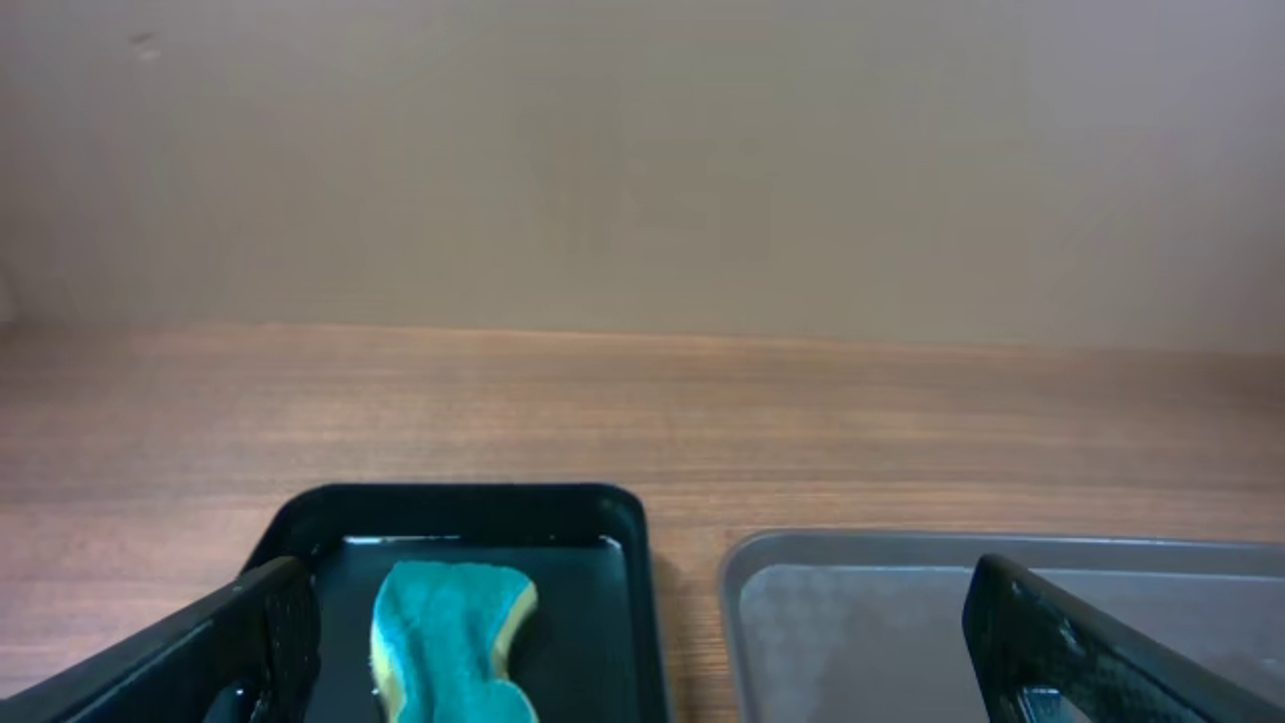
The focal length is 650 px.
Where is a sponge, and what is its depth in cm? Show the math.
Position in the image: (452, 609)
Edge pixels: (372, 642), (510, 642)
Size in pixels = 510 - 372 = 138 px
Real size ~ 5.8 cm
Depth = focal length * real size / size in pixels = 650 * 5.8 / 138 = 27.3 cm
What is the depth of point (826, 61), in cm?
52.0
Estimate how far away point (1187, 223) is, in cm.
60.1
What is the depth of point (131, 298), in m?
0.59
